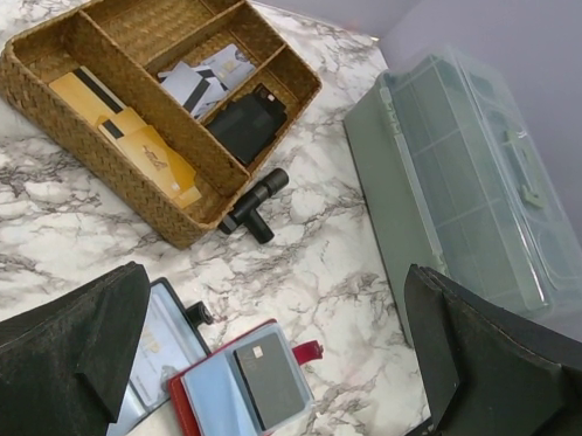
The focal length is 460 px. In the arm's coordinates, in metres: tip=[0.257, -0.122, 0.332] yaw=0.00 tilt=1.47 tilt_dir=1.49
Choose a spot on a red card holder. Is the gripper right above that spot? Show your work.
Red card holder: at (309, 352)
Where the gripper would land: (47, 412)
Offset right in the picture ≈ 0.246 m
Offset up in the picture ≈ 0.086 m
Picture right, in the arm's axes = (cos(yaw), sin(yaw)) = (cos(0.00), sin(0.00)) = (1.000, 0.000)
Picture up, in the arm's axes = (-sin(yaw), cos(yaw)) = (0.000, 1.000)
Move = offset right × picture right + offset up × picture up = 0.246 × (1.000, 0.000) + 0.086 × (0.000, 1.000) = (0.246, 0.086) m
New position = tip + move = (0.257, -0.122) + (0.246, 0.086) = (0.503, -0.036) m
Distance to move = √(0.246² + 0.086²) = 0.261 m
Lined up (within 0.02 m)? 0.261 ≥ 0.02, so no
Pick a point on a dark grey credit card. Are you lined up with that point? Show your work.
Dark grey credit card: at (267, 373)
Where the gripper would land: (47, 412)
Offset right in the picture ≈ 0.196 m
Offset up in the picture ≈ 0.057 m
Picture right, in the arm's axes = (cos(yaw), sin(yaw)) = (cos(0.00), sin(0.00)) = (1.000, 0.000)
Picture up, in the arm's axes = (-sin(yaw), cos(yaw)) = (0.000, 1.000)
Move = offset right × picture right + offset up × picture up = 0.196 × (1.000, 0.000) + 0.057 × (0.000, 1.000) = (0.196, 0.057) m
New position = tip + move = (0.257, -0.122) + (0.196, 0.057) = (0.453, -0.065) m
Distance to move = √(0.196² + 0.057²) = 0.204 m
Lined up (within 0.02 m)? 0.204 ≥ 0.02, so no
